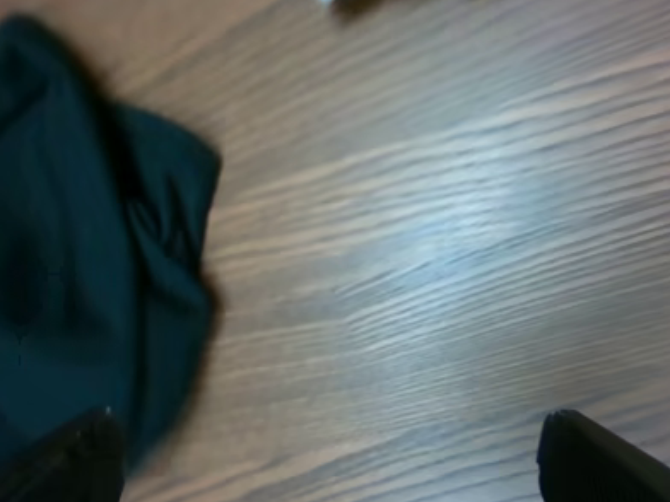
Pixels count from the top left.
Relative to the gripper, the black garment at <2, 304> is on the left.
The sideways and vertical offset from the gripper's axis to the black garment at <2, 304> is 23.2 cm to the left and 13.5 cm down.
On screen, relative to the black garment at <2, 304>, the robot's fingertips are lower.
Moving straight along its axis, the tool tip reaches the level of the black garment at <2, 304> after 25.9 cm.
